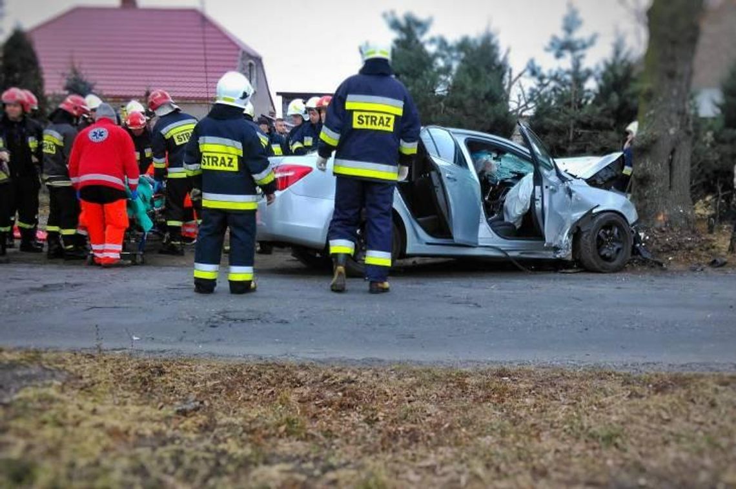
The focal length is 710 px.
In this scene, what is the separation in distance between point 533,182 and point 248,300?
3457 millimetres

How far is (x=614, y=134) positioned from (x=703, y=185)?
277 cm

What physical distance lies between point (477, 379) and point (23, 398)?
2.24 m

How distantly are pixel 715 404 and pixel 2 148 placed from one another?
7827mm

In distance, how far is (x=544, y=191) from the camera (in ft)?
24.6

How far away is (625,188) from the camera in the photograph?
1112cm

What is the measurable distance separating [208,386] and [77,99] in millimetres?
5911

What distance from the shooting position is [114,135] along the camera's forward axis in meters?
7.38

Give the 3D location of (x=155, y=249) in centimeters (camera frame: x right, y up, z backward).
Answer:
(-274, -6, -909)

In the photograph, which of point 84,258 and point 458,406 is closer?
point 458,406

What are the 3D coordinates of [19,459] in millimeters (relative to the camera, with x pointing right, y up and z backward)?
(-1124, -695, -2279)

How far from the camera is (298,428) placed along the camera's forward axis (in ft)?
10.4

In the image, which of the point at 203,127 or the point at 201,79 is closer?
the point at 203,127

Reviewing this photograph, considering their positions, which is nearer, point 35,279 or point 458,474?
point 458,474

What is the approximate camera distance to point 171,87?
961 cm

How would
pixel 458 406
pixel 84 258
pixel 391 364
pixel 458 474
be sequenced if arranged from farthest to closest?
pixel 84 258 > pixel 391 364 > pixel 458 406 > pixel 458 474

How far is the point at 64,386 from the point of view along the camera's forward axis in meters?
3.17

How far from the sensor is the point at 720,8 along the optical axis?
4.98 m

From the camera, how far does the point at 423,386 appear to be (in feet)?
12.3

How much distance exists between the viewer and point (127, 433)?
274 cm

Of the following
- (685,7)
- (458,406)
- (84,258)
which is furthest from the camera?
(84,258)

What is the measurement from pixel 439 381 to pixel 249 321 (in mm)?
1749

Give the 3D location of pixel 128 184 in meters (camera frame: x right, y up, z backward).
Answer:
(-2.59, 0.65, -7.64)
